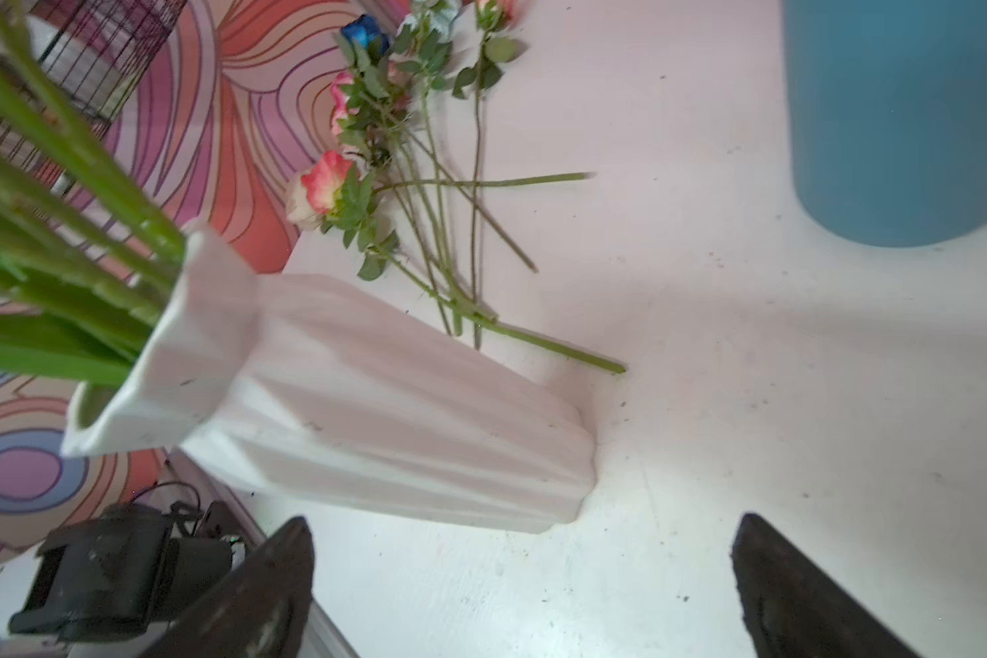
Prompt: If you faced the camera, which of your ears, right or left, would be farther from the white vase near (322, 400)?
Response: left

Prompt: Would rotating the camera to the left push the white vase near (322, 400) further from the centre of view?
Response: no

